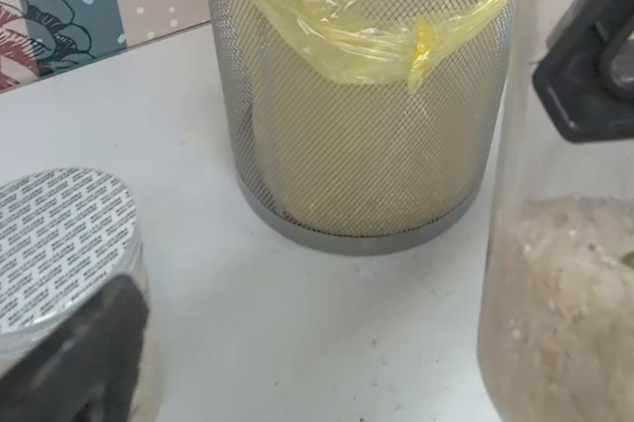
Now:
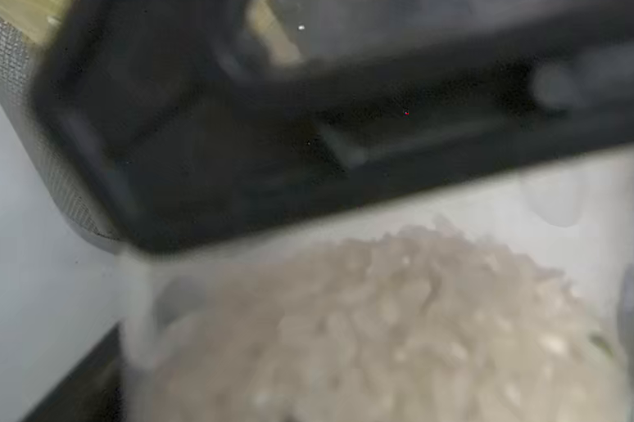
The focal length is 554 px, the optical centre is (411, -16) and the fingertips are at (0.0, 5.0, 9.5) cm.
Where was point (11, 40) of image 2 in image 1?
[249, 38]
